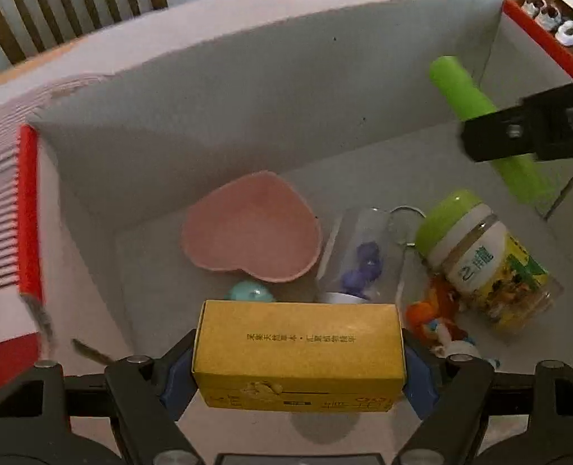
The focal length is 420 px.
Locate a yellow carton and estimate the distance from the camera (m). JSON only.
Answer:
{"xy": [298, 346], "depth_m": 0.126}

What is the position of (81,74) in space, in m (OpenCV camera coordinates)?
(-0.193, -0.149, 0.342)

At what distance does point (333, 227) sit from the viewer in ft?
0.783

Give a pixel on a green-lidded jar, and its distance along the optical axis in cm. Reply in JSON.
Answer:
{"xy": [489, 262], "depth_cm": 18.7}

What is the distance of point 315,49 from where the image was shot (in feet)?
0.664

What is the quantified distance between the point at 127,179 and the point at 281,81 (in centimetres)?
9.9

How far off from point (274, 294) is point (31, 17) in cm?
100.5

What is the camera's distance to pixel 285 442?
19.0 centimetres

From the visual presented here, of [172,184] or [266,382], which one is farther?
[172,184]

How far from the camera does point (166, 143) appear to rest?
21.4 cm

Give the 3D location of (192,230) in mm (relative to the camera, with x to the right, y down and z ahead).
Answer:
(-52, -1, 228)

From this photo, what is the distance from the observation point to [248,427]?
19.4 cm

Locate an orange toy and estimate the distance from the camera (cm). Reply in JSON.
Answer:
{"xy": [433, 318], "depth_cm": 20.3}

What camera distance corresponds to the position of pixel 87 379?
0.304 feet

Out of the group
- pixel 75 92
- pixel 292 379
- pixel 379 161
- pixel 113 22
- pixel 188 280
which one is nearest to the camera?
pixel 292 379

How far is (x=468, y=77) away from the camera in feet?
0.554

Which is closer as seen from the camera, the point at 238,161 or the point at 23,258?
the point at 23,258

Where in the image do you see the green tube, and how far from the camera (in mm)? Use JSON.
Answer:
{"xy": [467, 99], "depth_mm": 166}

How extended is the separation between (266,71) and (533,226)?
7.54 inches

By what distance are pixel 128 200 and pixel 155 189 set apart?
0.057 feet

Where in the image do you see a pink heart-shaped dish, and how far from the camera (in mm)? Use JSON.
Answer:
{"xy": [253, 228], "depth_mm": 227}

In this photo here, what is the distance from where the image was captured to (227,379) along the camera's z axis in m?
0.121
